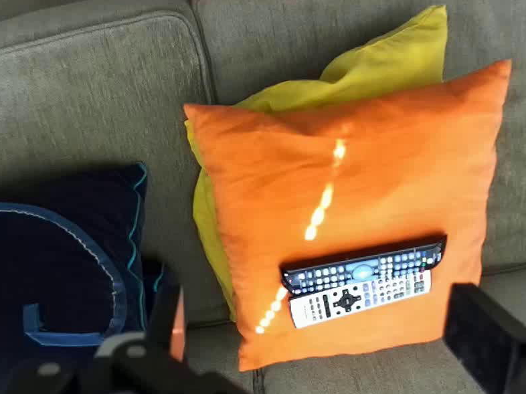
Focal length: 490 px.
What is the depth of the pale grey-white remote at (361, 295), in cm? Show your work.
Real size ~ 19.1 cm
Opposite edges: (292, 314), (430, 277)
Size in pixels = sqrt((430 - 292)**2 + (314 - 277)**2) = 143 px
Distance from the camera = focal length * real size / size in pixels = 490 * 19.1 / 143 = 65.4 cm
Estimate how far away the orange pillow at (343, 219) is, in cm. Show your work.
Real size ~ 35.1 cm
Opposite edges: (220, 237), (486, 199)
Size in pixels = sqrt((486 - 220)**2 + (237 - 199)**2) = 269 px
Distance from the camera = focal length * real size / size in pixels = 490 * 35.1 / 269 = 63.9 cm
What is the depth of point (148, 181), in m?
0.787
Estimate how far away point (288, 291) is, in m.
0.661
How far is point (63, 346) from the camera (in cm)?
53.2
